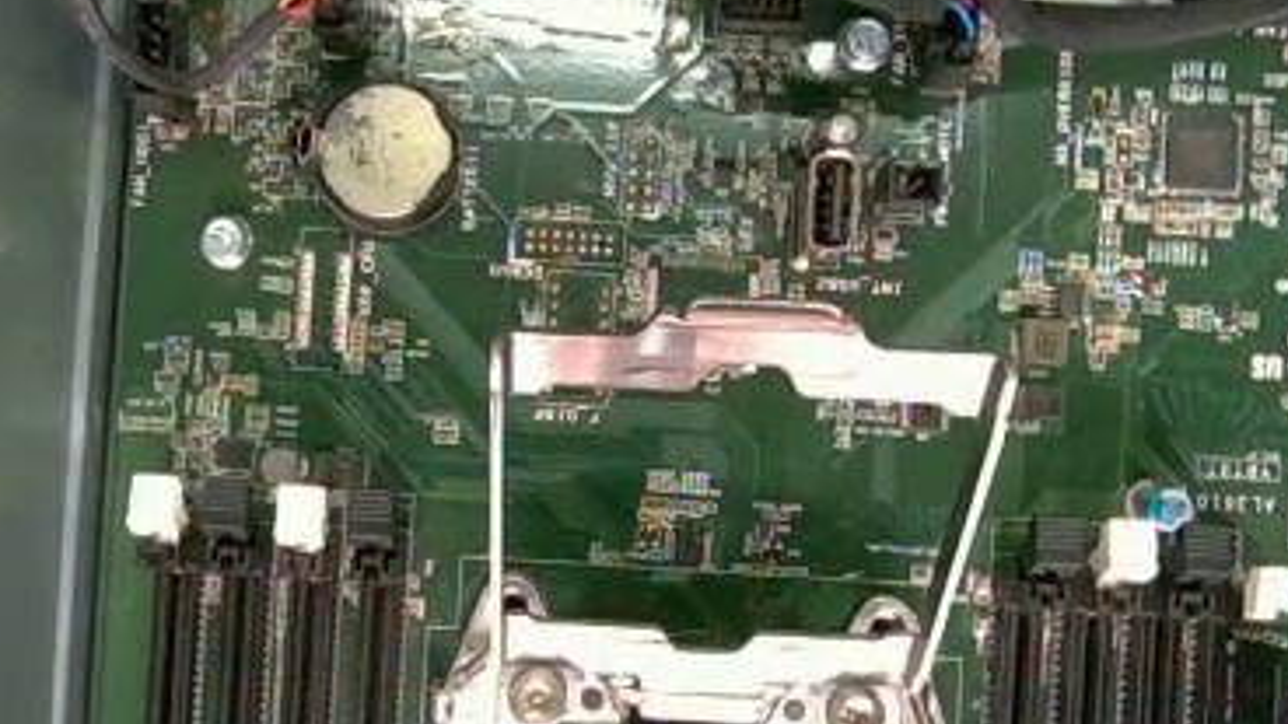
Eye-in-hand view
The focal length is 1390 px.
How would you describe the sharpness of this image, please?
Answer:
Somewhat blurry and low resolution.
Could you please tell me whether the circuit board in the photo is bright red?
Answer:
No, the circuit board is green.
Where along the depth axis is the coin battery at (x=372, y=152), counting from the camera? In centimeters, please. Answer in a sentence.
Answer:
It's about 21 centimeters away.
For a two-finger grasp, how wide is the coin battery at (x=372, y=152)? In centimeters, please. Tell me briefly.
Answer:
Roughly 2 centimeters.
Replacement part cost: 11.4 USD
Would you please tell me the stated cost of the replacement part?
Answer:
The replacement part costs 11.4 USD.
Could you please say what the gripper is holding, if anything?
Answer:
Nothing; no gripper is visible.
